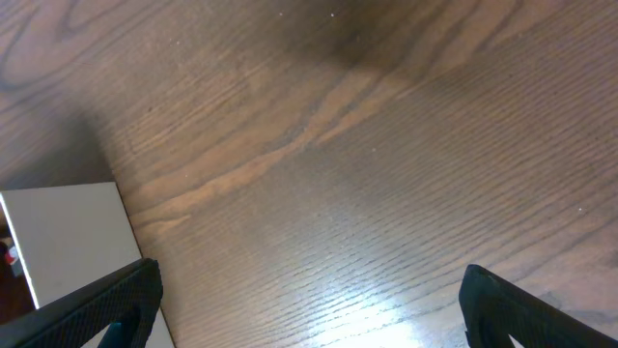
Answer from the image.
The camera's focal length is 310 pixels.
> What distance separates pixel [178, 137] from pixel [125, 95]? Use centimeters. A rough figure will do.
8 centimeters.
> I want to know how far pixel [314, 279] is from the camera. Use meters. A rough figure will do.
0.27 meters.
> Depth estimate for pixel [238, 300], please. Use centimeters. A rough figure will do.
29 centimeters.
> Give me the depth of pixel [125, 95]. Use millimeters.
316 millimeters.
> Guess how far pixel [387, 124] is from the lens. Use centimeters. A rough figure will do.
25 centimeters.
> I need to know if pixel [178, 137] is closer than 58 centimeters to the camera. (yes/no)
Yes.
